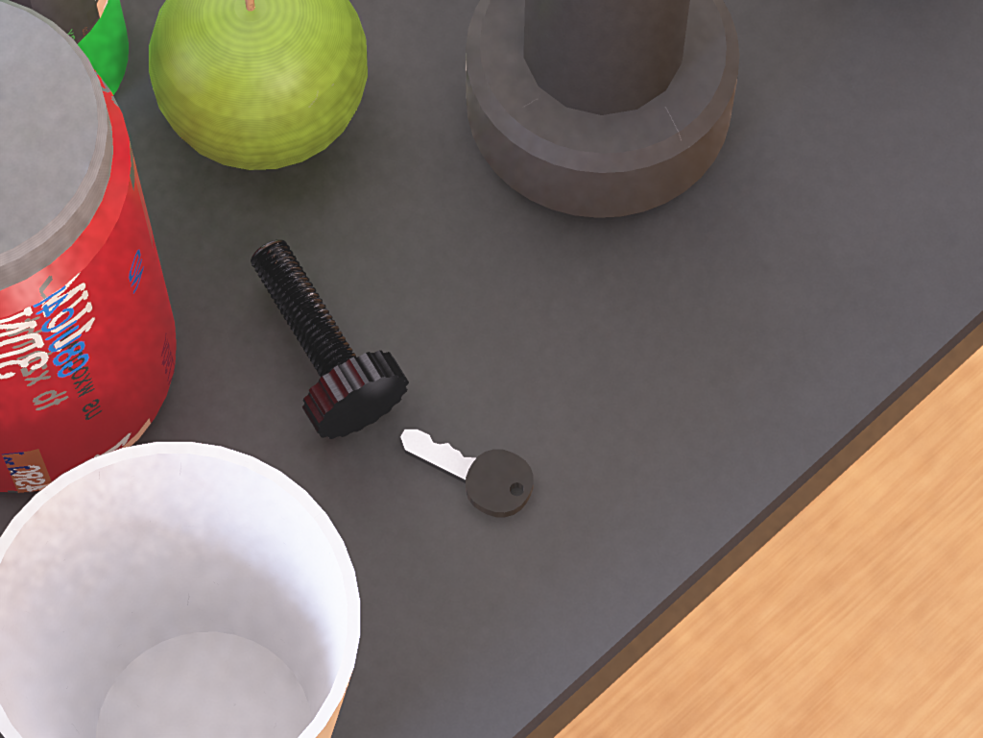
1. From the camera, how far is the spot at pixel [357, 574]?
Approximately 731 millimeters.
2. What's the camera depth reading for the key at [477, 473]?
About 739 millimeters from the camera.
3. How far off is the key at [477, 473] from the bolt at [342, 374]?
They're about 48 millimeters apart.
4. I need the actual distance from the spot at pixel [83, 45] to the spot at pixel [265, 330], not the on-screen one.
Roughly 95 millimeters in a straight line.
